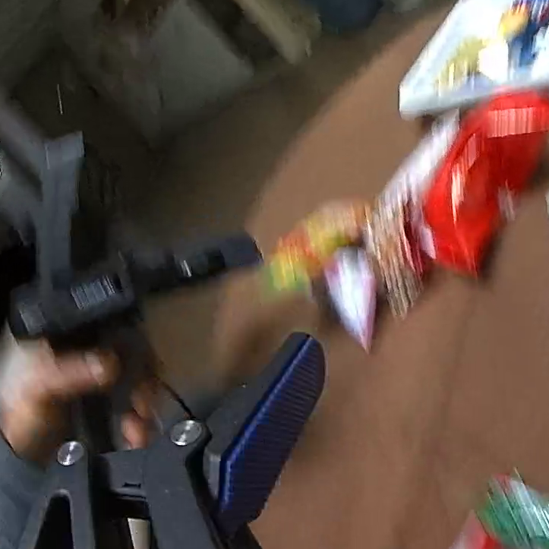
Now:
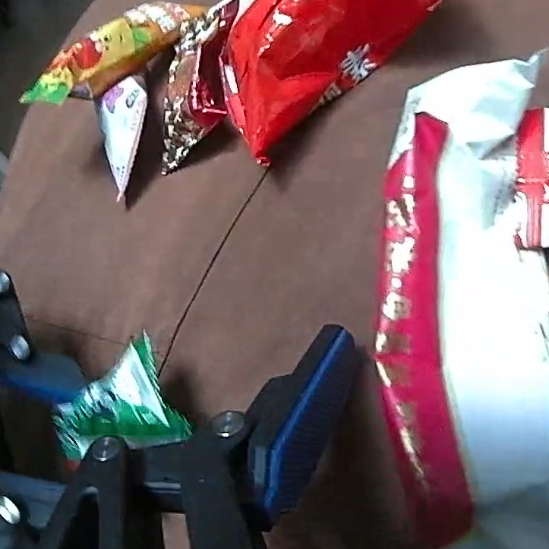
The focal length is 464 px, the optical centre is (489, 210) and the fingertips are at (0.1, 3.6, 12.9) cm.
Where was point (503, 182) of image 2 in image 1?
out of view
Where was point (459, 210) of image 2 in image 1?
out of view
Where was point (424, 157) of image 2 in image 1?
out of view
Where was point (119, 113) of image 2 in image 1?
[347, 294]
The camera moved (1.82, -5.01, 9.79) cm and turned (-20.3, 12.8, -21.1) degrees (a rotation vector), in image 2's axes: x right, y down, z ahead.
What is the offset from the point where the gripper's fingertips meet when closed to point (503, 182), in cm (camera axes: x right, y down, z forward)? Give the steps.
Same point in image 1: out of view, so can't triangulate
Depth ≈ 12.6 cm
Right of the camera = (x − centre x) × depth ÷ focal length = (503 − 489) × 12.6 ÷ 464 = 0.4 cm
Down from the camera = (y − centre y) × depth ÷ focal length = (182 − 210) × 12.6 ÷ 464 = -0.8 cm
Offset = (right, down, depth) − fingertips = (0.4, -0.8, 12.6) − (0.1, 3.6, 12.9) = (0.3, -4.4, -0.3) cm
Between the fingers? no
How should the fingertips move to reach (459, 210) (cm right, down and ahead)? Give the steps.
Same point in image 1: out of view, so can't triangulate
Depth ≈ 11.8 cm
Right of the camera = (x − centre x) × depth ÷ focal length = (459 − 489) × 11.8 ÷ 464 = -0.8 cm
Down from the camera = (y − centre y) × depth ÷ focal length = (210 − 210) × 11.8 ÷ 464 = 0.0 cm
Offset = (right, down, depth) − fingertips = (-0.8, 0.0, 11.8) − (0.1, 3.6, 12.9) = (-0.9, -3.6, -1.1) cm
Between the fingers? no
